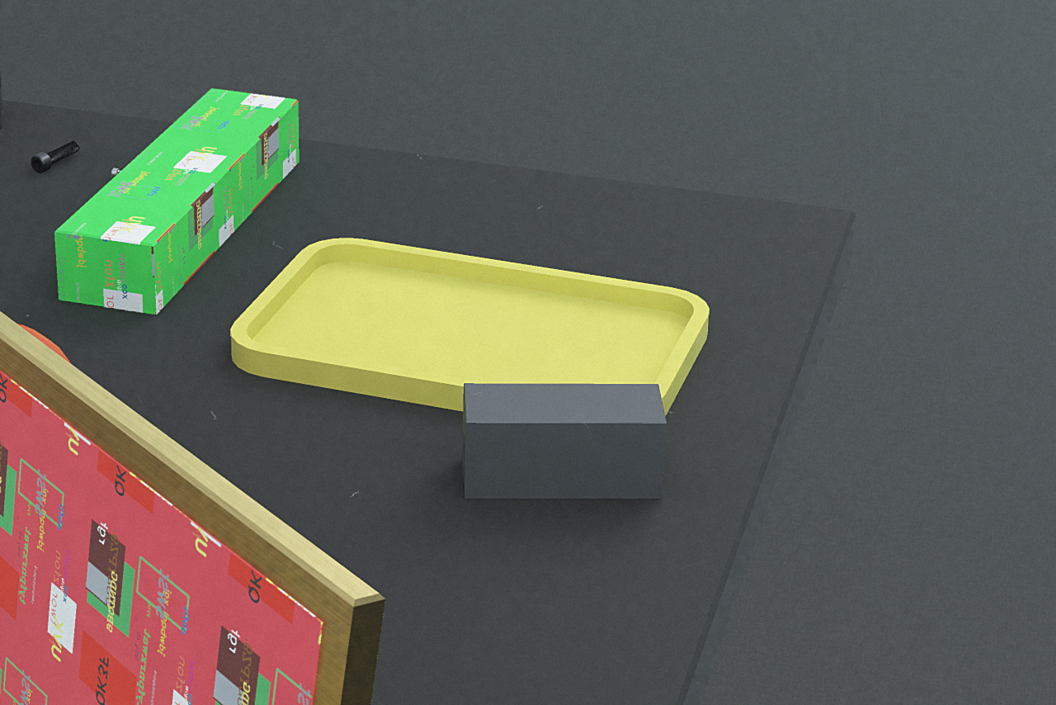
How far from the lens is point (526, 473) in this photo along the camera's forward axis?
92.7 cm

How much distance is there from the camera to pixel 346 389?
100.6cm

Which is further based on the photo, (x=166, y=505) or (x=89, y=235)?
(x=89, y=235)

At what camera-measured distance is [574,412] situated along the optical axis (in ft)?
3.035

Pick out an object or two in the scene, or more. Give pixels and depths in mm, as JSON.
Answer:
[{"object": "bolt", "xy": [53, 157], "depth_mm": 1202}, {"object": "box", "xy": [176, 202], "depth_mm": 1087}]

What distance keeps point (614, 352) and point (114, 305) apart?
0.727ft

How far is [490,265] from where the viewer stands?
3.584ft

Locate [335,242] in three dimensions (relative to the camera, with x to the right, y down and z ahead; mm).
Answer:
(-88, -50, 1109)

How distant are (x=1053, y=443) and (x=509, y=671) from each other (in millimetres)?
2159

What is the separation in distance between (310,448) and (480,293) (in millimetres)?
154

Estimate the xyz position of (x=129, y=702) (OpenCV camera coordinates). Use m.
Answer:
(-0.092, 0.080, 0.558)

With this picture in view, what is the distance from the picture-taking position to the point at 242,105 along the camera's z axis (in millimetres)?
1194

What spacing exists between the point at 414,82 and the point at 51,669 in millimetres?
3347

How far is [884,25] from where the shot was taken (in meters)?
4.210

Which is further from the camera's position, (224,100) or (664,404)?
(224,100)

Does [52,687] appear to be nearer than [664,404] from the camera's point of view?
Yes

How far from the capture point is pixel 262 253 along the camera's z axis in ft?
3.688

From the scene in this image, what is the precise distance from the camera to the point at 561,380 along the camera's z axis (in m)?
1.014
